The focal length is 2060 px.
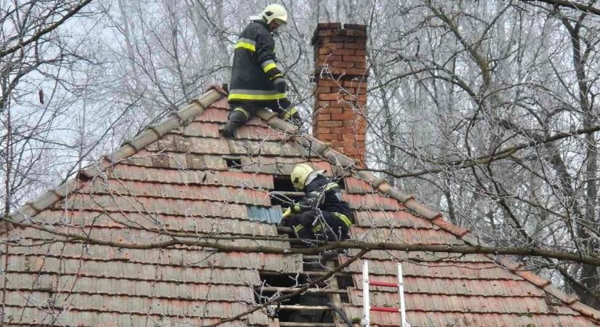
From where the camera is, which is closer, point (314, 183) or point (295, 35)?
point (314, 183)

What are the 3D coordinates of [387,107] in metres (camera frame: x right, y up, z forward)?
(1.67, 1.07, 39.37)

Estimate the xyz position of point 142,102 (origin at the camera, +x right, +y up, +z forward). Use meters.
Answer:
(-3.65, 1.40, 47.56)

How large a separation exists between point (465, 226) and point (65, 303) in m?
16.9

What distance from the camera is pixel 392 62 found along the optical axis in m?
37.5

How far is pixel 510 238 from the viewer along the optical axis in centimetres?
1858

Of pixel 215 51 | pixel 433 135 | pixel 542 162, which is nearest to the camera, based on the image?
pixel 542 162

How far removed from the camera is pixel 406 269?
1981 centimetres

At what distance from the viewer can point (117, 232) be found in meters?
19.3

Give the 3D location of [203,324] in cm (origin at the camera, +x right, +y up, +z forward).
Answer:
(-84, -140, 1786)

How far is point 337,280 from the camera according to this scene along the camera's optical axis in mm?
19703

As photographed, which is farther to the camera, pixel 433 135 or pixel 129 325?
pixel 433 135

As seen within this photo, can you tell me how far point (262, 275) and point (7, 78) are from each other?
328 centimetres

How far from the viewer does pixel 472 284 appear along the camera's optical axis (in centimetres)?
1986

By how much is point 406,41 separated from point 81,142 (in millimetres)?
19932

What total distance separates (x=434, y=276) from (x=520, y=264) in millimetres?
909

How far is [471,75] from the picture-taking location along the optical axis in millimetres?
41281

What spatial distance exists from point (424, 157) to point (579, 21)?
12034mm

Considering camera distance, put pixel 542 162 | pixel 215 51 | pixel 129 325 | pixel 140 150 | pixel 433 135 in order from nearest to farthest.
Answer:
pixel 542 162
pixel 129 325
pixel 140 150
pixel 433 135
pixel 215 51

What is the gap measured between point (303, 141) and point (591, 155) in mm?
7684

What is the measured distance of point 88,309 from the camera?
17844 mm

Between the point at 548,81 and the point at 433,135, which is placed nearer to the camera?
the point at 548,81

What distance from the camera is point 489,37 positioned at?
116 feet
